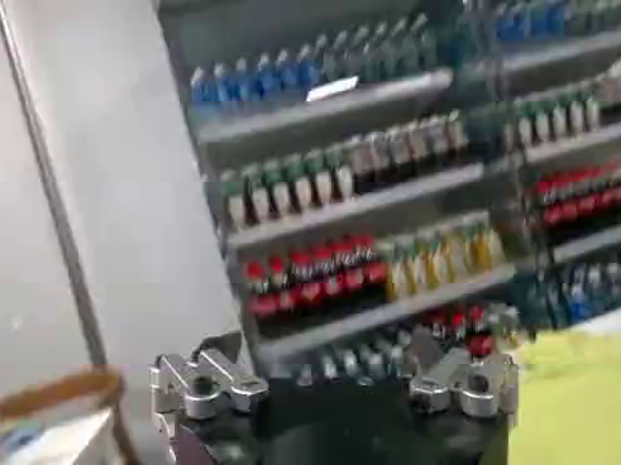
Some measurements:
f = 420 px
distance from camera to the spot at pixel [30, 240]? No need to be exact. 169 centimeters.
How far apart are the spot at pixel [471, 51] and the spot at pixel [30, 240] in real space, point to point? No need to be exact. 182 centimeters.
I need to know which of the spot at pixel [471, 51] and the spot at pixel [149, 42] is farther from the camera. The spot at pixel [149, 42].
